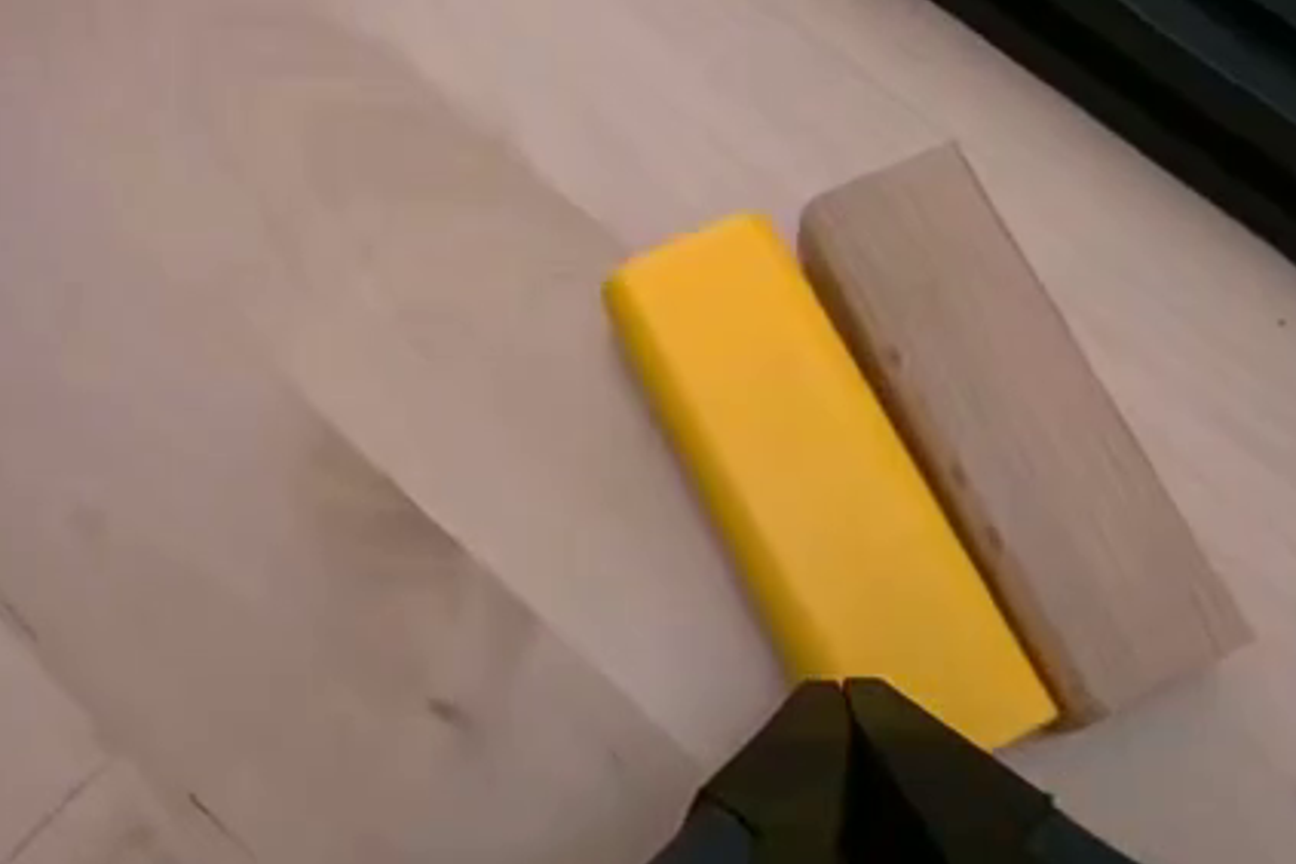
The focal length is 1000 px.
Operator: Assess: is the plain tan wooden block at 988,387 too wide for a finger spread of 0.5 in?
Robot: yes
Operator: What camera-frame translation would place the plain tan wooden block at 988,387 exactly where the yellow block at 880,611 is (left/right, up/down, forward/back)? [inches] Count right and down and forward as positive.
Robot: [-0.6, 1.1, -0.3]
